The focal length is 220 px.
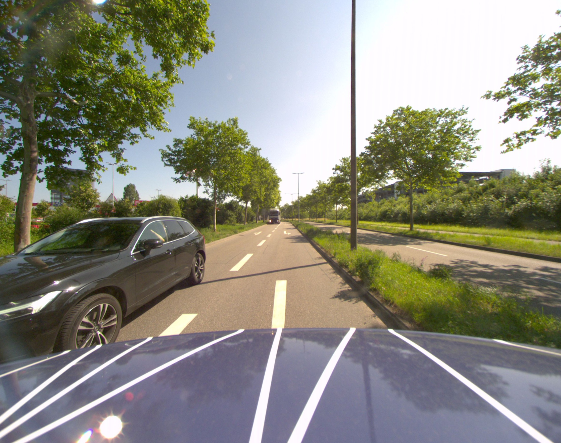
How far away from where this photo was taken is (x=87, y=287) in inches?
93.8

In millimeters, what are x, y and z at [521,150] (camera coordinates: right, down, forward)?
(10932, -3200, 9847)

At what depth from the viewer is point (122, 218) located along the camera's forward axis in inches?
706

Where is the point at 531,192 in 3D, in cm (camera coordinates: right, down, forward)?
(2391, -275, 2066)

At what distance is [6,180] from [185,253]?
857cm

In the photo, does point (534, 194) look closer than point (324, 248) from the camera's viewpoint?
No

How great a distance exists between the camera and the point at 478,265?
25.6 feet

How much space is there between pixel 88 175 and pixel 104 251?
5.45 m

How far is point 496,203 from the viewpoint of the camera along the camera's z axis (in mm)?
22797

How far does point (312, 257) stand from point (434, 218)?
31.5 m

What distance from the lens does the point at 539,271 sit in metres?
6.85

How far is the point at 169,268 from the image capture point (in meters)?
3.95

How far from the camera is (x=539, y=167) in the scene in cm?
2484

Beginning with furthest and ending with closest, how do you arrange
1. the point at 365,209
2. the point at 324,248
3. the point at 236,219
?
the point at 365,209 → the point at 236,219 → the point at 324,248

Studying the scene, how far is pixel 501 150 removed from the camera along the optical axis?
995 centimetres

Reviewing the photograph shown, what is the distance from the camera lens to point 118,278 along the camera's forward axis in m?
2.79

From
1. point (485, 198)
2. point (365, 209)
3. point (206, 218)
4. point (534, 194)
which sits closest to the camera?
point (534, 194)

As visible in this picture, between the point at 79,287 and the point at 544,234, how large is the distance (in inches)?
990

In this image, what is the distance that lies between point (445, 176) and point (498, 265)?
1119 centimetres

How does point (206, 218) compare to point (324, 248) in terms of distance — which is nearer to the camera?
point (324, 248)

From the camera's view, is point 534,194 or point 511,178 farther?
point 511,178

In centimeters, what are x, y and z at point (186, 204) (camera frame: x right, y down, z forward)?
(-1250, -230, 2876)

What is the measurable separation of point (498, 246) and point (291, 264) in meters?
10.8
